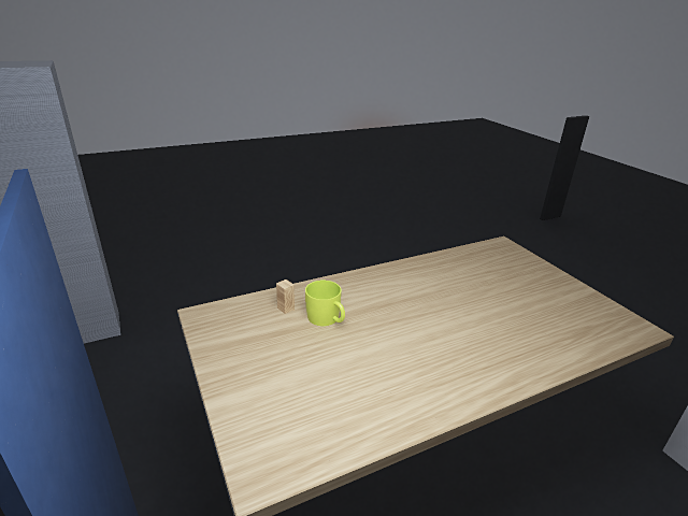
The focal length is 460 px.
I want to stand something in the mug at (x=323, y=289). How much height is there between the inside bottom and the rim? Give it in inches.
3
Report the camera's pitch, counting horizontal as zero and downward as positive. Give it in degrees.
29
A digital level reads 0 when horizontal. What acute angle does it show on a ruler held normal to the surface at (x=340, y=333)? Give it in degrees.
90
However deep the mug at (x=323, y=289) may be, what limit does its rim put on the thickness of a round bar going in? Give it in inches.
3
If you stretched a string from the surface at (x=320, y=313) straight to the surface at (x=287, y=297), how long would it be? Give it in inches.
4
